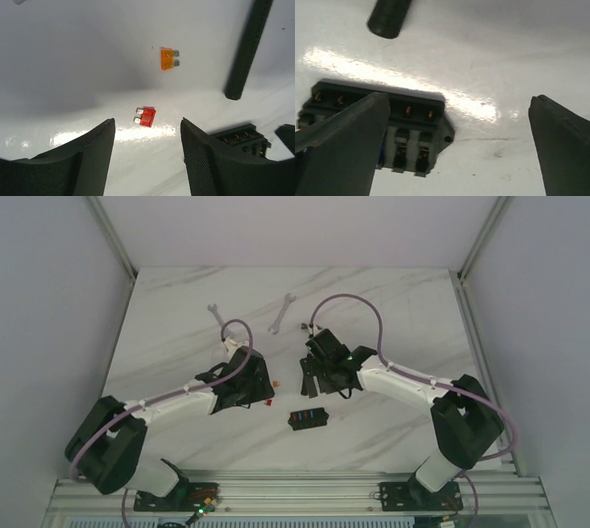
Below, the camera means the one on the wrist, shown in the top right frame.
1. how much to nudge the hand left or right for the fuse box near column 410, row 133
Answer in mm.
30 mm left
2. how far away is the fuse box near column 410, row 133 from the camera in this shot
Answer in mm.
around 191 mm
